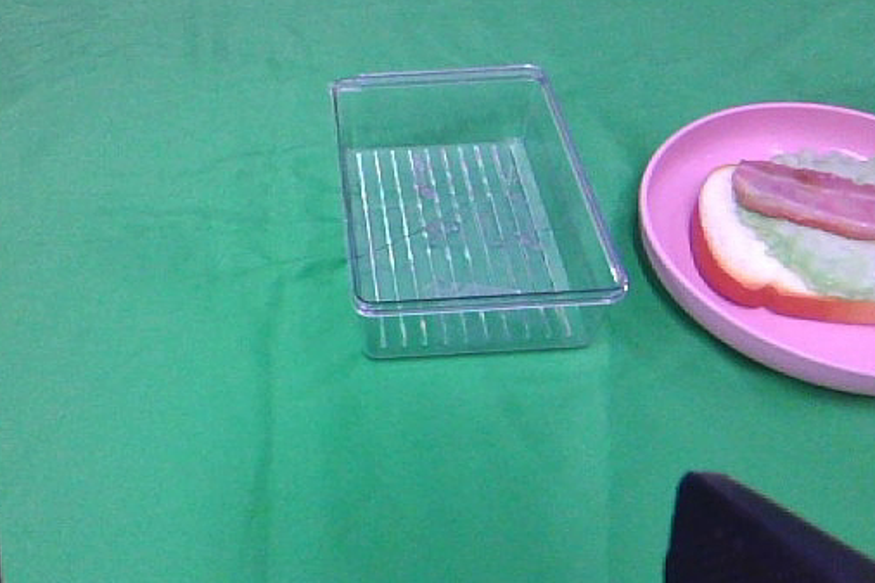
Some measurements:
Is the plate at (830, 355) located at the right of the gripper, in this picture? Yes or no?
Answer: yes
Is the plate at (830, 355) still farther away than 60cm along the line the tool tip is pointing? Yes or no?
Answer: no
